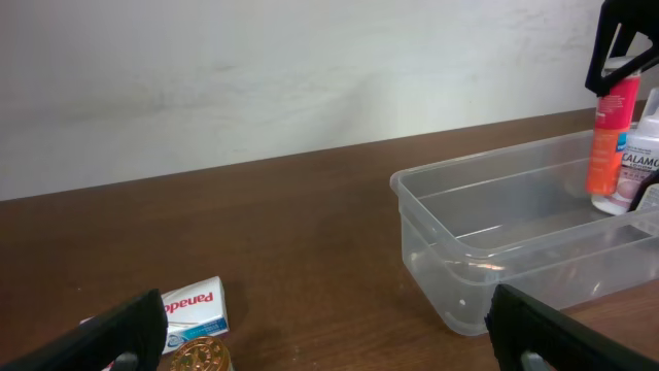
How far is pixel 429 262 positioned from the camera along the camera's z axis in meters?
0.28

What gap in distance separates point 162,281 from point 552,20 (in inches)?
30.08

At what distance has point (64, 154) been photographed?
1.803 feet

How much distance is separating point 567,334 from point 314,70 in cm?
55.8

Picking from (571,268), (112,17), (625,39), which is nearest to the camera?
(571,268)

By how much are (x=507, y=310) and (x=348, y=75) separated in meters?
0.55

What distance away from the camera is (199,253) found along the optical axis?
0.40 m

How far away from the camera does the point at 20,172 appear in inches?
21.64

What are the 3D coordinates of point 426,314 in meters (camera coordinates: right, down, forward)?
(0.085, 0.114, 0.295)

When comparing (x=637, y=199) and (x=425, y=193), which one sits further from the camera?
(x=637, y=199)

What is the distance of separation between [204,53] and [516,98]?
0.59 meters

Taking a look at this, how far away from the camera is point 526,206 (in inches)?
15.10

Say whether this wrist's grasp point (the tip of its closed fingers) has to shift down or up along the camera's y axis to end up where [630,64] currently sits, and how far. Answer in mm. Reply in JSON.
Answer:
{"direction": "up", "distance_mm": 142}

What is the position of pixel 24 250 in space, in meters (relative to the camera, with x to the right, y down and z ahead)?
(-0.400, 0.084, 0.433)

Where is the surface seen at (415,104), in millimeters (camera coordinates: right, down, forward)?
(162, -155, 634)

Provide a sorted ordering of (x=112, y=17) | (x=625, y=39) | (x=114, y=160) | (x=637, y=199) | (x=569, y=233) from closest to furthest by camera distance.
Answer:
(x=569, y=233) < (x=625, y=39) < (x=637, y=199) < (x=112, y=17) < (x=114, y=160)

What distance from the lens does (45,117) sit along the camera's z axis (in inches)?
20.48

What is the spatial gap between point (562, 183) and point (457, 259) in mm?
248

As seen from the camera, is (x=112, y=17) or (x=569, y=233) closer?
(x=569, y=233)

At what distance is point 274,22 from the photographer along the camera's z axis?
523mm

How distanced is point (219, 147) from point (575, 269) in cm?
53.3

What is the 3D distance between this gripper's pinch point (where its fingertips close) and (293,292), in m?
0.25

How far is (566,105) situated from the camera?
27.69 inches

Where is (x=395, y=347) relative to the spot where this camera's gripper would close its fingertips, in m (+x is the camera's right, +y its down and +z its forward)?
(0.054, 0.097, 0.175)

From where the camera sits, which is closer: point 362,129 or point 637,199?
point 637,199

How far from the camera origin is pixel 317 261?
369 mm

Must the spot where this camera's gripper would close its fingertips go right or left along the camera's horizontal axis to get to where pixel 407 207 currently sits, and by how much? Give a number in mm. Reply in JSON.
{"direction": "right", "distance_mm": 67}
